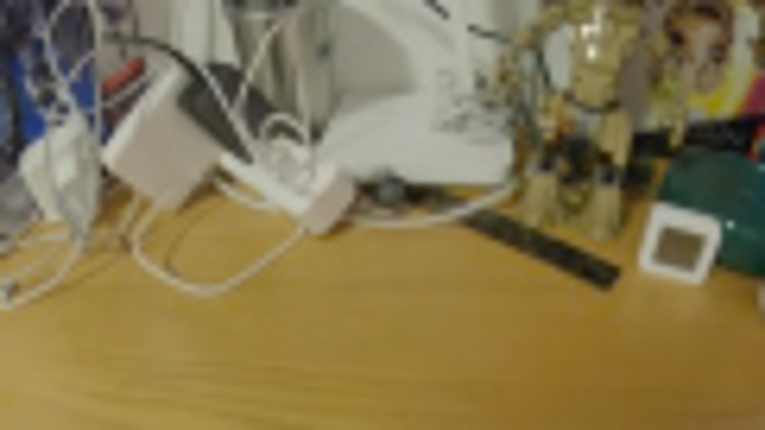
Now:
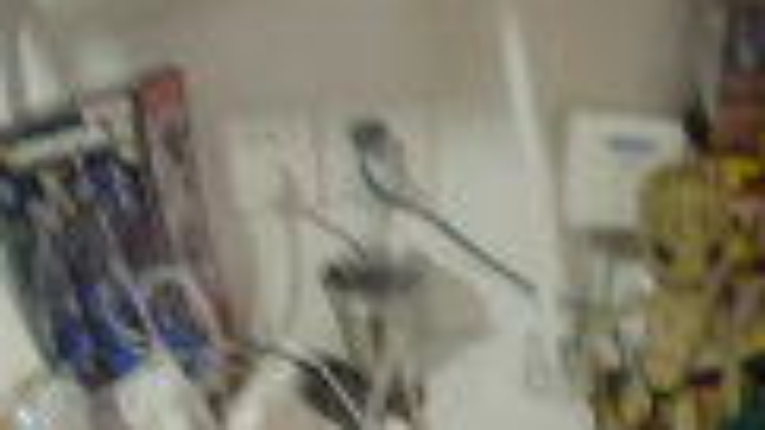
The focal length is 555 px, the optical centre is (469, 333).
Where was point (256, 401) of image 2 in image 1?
[134, 116]
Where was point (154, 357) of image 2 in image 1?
[63, 118]
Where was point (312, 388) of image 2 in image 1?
[193, 96]
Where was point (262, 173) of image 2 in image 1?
out of view
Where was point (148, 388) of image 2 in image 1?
[50, 141]
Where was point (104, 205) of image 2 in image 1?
out of view
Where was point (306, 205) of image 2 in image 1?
out of view
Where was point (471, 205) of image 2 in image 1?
out of view
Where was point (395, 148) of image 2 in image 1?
out of view
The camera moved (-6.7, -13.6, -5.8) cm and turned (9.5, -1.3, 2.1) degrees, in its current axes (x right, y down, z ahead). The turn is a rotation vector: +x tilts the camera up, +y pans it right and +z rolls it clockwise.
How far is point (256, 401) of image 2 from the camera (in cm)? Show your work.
In image 1: (134, 116)
Lens distortion: too large to triangulate
Estimated depth ≈ 38.5 cm
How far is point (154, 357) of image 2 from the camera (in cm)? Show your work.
In image 1: (63, 118)
Lens distortion: too large to triangulate
Estimated depth ≈ 45.3 cm
